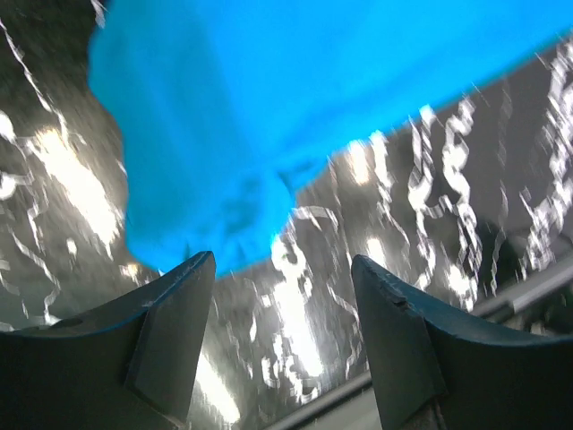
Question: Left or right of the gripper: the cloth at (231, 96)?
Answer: Left.

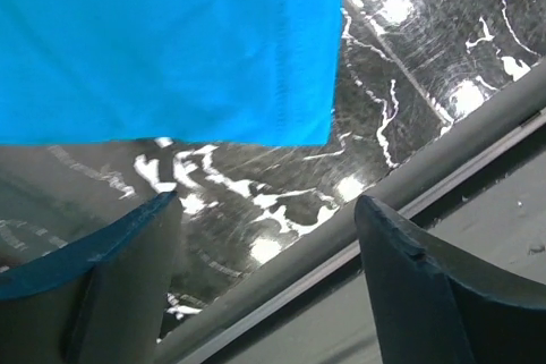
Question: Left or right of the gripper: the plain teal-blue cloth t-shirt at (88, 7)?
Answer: Left.

